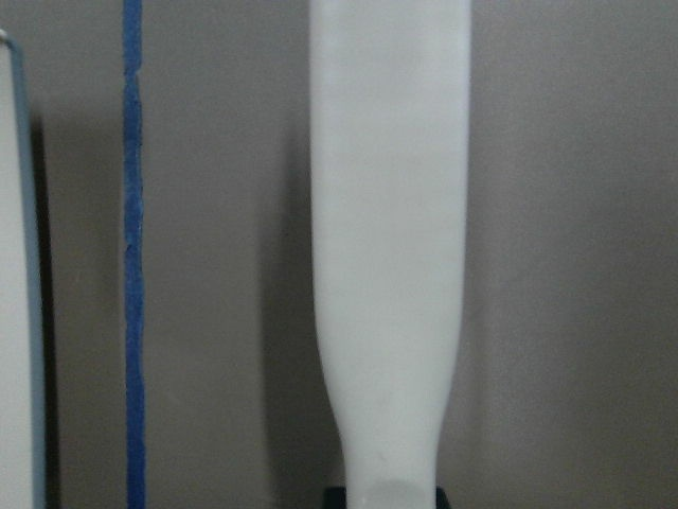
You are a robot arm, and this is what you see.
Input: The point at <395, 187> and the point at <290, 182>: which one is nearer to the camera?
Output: point at <395, 187>
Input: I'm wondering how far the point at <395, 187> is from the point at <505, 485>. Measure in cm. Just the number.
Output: 19.4
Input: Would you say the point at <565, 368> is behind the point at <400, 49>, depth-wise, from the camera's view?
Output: yes
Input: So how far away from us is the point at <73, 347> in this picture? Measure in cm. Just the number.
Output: 25.2
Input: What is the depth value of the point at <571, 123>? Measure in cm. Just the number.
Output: 23.6
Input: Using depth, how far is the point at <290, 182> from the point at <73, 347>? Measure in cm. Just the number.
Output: 14.0
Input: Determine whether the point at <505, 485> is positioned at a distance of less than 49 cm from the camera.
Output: yes
